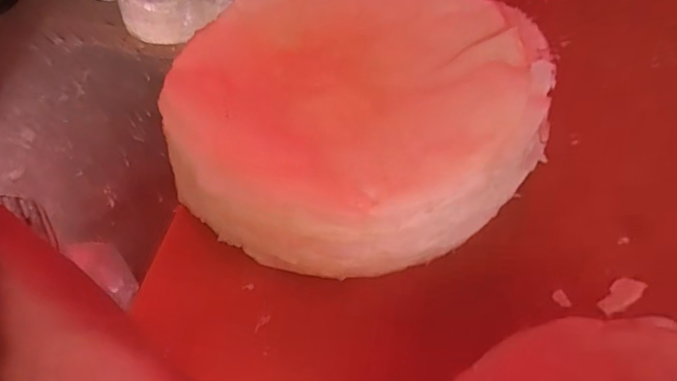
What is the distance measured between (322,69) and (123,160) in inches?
44.73

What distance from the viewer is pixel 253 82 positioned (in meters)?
0.520

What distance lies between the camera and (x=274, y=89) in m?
0.516

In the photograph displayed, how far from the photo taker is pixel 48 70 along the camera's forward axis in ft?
5.638

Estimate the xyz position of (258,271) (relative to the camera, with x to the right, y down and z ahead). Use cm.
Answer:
(-7.3, 7.4, 45.6)

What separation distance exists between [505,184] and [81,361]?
351mm

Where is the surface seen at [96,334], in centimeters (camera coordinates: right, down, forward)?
(-13.9, 8.3, 28.2)

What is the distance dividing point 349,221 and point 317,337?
3.92 inches

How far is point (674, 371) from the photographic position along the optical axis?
1.295 feet

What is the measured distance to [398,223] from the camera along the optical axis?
16.40 inches

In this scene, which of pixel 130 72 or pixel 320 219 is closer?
pixel 320 219

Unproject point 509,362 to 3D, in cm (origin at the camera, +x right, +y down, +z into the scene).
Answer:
(13.0, 13.2, 40.3)

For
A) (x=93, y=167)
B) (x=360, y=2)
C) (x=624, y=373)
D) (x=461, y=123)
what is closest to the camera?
(x=624, y=373)

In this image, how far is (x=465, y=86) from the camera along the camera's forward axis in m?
0.483

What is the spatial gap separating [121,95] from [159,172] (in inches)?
14.82

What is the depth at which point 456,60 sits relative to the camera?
19.94 inches

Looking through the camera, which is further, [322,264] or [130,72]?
[130,72]

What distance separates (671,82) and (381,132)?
341mm

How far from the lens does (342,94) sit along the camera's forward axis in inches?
20.20

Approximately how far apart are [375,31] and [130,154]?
114.3cm

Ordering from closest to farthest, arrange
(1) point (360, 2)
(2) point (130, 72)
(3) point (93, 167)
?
(1) point (360, 2) < (3) point (93, 167) < (2) point (130, 72)

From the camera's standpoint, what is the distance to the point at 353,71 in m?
0.530
